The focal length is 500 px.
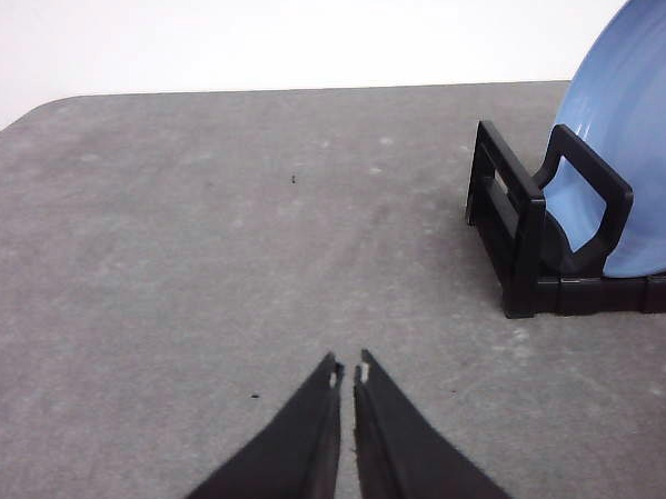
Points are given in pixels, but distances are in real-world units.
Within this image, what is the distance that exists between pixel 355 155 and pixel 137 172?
0.212 metres

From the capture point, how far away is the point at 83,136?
1.903 feet

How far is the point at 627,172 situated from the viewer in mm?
333

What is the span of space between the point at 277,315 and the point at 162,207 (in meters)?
0.179

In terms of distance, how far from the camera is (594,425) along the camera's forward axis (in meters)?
0.236

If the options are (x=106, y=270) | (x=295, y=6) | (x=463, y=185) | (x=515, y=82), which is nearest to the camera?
(x=106, y=270)

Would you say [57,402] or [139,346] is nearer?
[57,402]

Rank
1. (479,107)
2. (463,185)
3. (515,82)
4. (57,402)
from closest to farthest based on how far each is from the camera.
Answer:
(57,402), (463,185), (479,107), (515,82)

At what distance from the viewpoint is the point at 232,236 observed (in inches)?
15.33

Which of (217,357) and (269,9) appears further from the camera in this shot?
(269,9)

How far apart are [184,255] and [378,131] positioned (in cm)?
28.3

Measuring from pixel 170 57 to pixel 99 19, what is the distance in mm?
95

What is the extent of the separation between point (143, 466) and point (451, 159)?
379mm

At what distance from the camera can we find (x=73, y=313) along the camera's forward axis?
32.0 centimetres

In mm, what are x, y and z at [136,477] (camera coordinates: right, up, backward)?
(-86, -100, -225)

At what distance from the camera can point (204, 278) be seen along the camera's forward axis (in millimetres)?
345

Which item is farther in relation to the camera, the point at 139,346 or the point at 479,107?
the point at 479,107

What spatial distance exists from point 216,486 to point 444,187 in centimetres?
39.9

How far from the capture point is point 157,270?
354mm

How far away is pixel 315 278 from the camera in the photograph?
340mm

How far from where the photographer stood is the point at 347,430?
0.376 feet

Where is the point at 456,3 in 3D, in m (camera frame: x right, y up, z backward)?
(0.160, 0.318, -0.651)

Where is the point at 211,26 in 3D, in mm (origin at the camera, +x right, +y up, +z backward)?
(-158, 292, -667)
